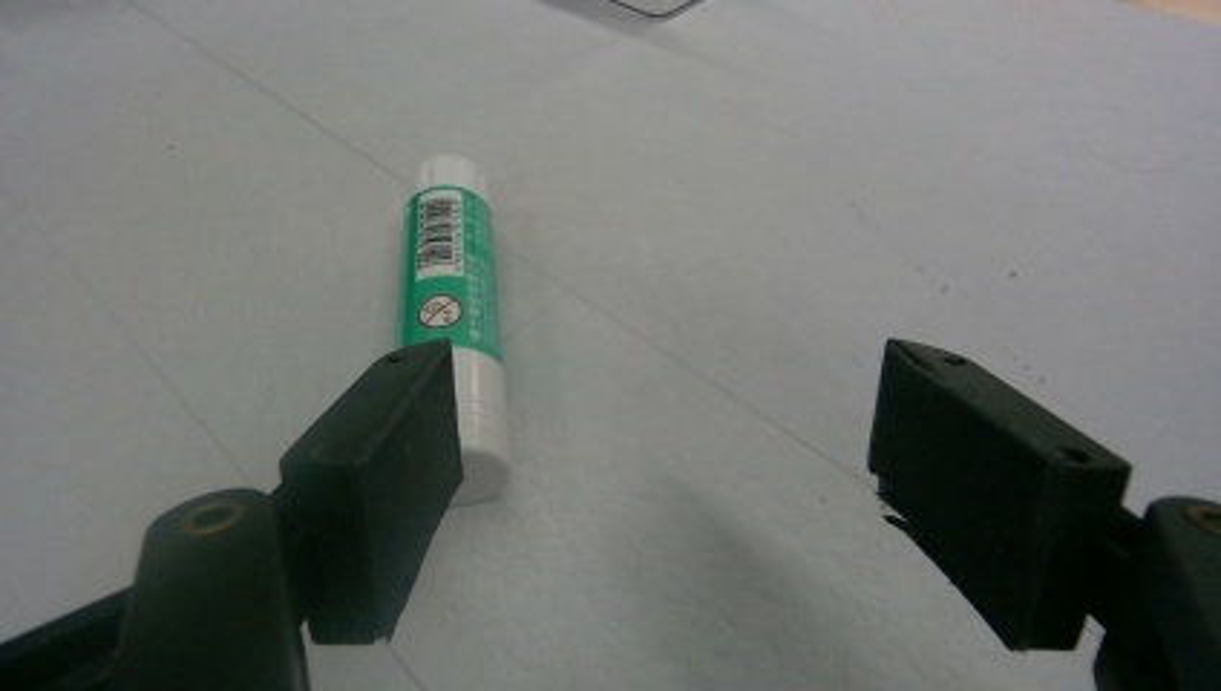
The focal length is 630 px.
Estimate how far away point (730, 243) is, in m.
0.189
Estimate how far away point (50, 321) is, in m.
0.173
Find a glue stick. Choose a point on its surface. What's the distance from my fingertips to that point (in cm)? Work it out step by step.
Where the fingertips would meet: pixel (658, 393), depth ~ 11.2 cm
Glue stick: pixel (450, 309), depth ~ 14.1 cm
Forward = object depth - fingertip depth = 14.1 - 11.2 = 2.9 cm
Right of the fingertips ~ -4.4 cm
Down from the fingertips ~ -1.7 cm
Straight-line distance = sqrt(forward**2 + right**2 + down**2) = sqrt(2.9**2 + (-4.4)**2 + (-1.7)**2) = 5.5 cm
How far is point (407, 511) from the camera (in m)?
0.077
